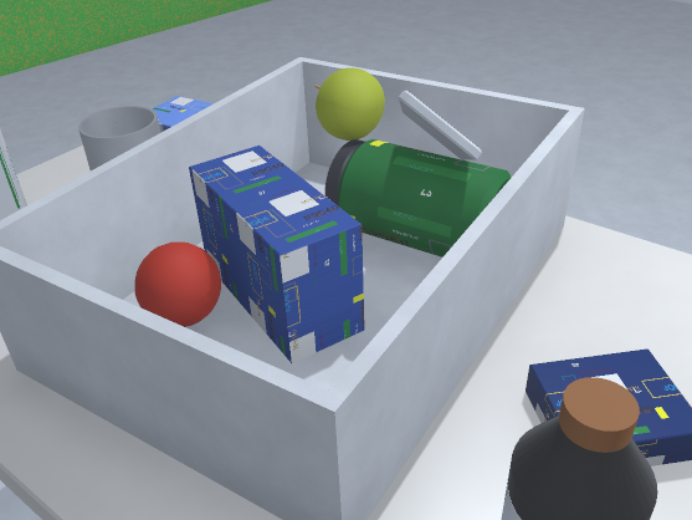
the jar at (410, 193) camera depth: 0.587 meters
estimated 3D distance, the jar at (410, 193) to the phone at (439, 127): 0.116 meters
the bottle at (578, 485) camera distance: 0.290 meters
camera proximity the surface at (280, 382) vs the phone at (439, 127): the surface at (280, 382)
which nearer the surface at (214, 434) or the surface at (344, 299): the surface at (214, 434)
